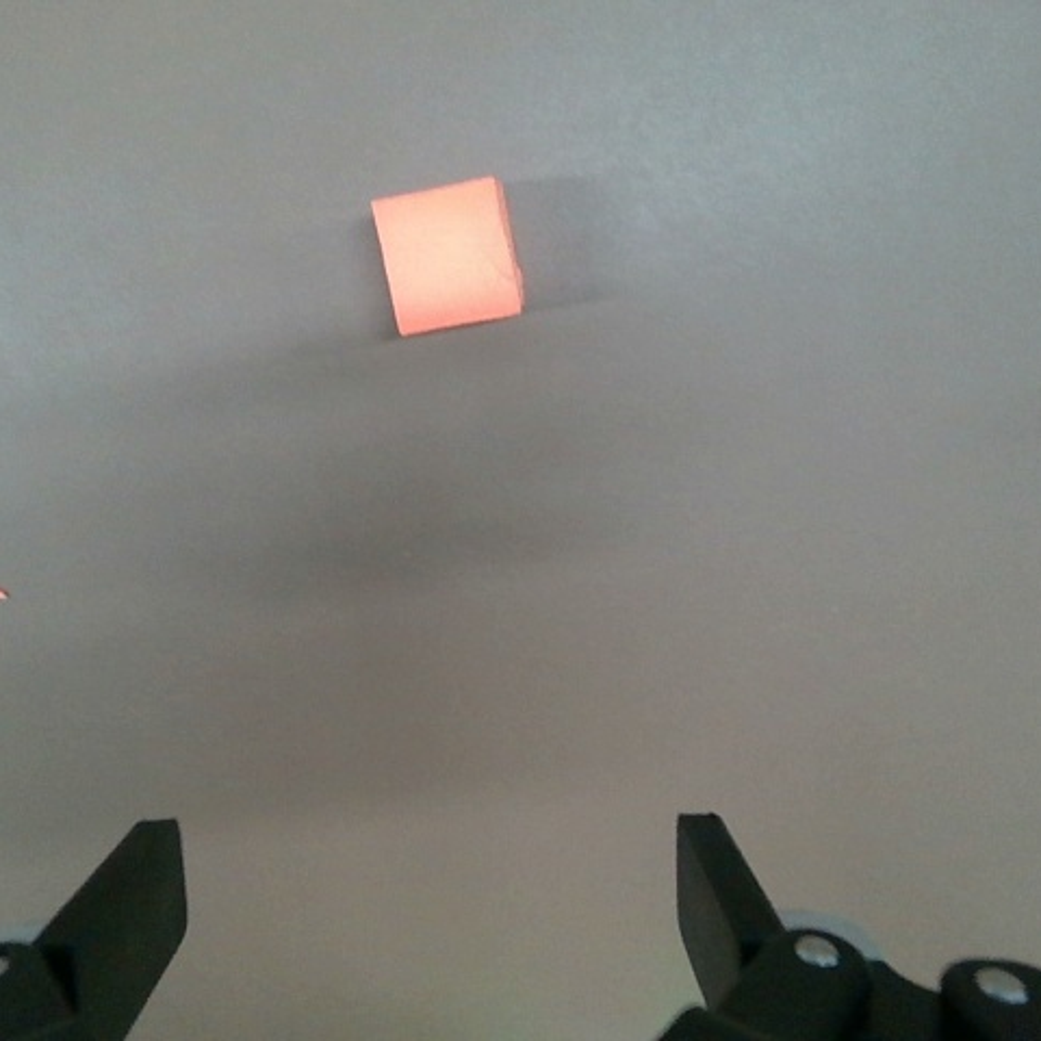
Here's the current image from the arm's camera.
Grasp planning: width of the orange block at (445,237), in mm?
Width-wise, the orange block at (445,237) comes in at 60 mm.

